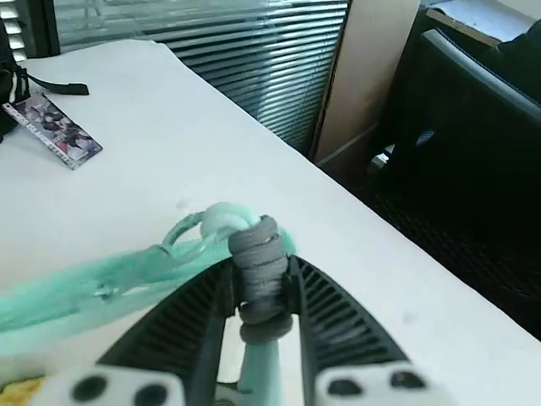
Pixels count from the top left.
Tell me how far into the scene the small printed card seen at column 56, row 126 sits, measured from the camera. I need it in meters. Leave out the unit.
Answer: 0.465
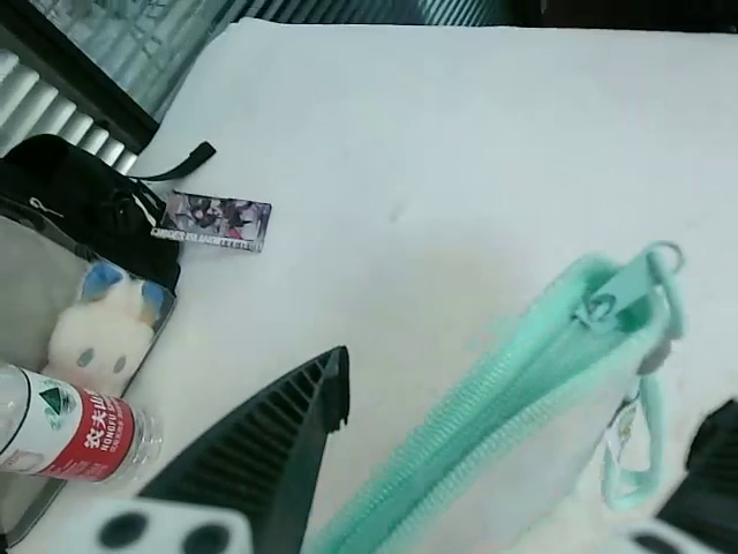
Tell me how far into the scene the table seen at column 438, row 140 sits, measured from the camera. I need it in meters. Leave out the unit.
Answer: 0.440
